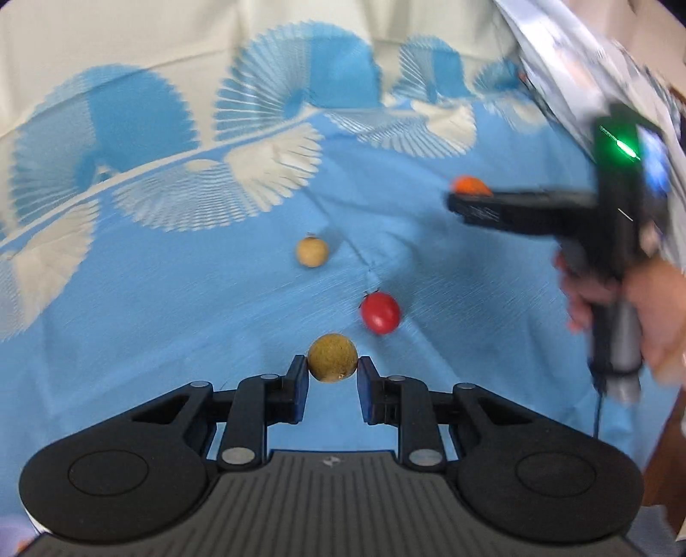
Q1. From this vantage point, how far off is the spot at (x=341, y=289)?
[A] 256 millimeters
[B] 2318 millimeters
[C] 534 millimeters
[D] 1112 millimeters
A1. [A] 256 millimeters

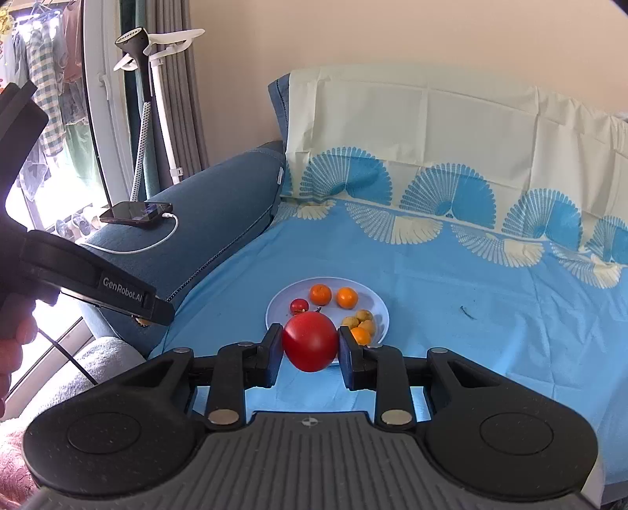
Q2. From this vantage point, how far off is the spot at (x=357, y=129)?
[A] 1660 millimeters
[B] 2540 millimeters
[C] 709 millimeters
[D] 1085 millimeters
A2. [C] 709 millimeters

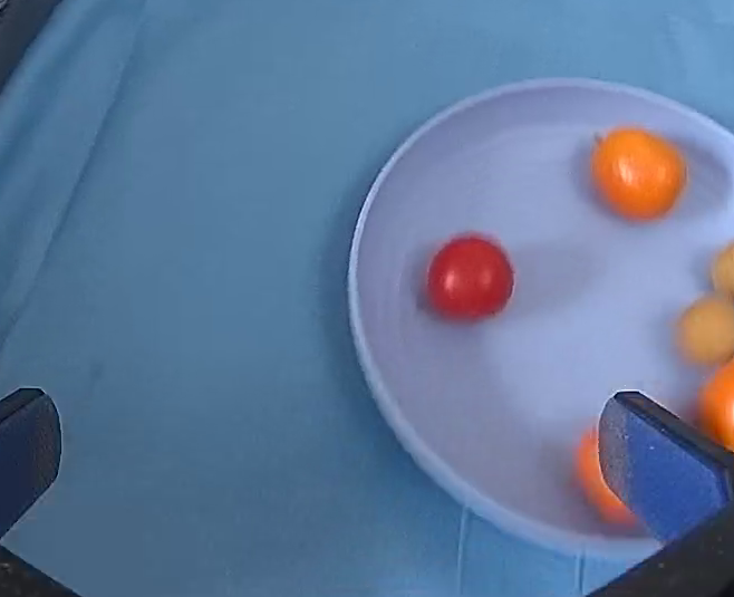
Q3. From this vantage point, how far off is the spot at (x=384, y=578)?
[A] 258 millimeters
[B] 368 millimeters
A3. [A] 258 millimeters

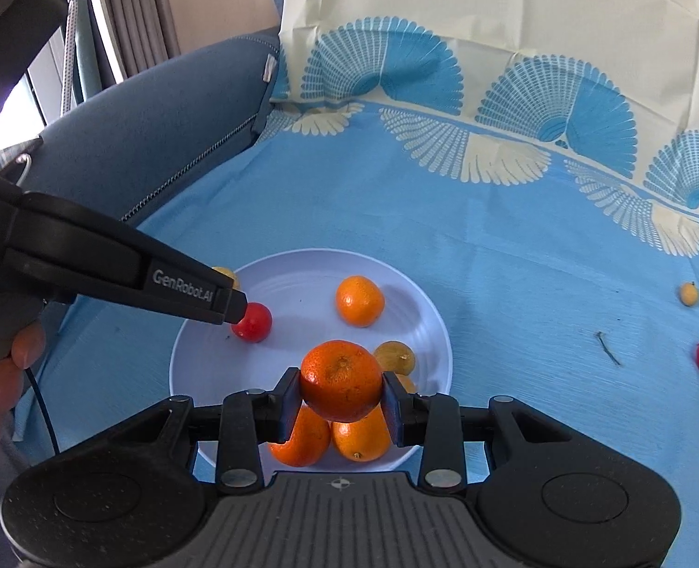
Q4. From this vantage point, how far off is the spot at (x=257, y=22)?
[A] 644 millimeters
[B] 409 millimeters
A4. [A] 644 millimeters

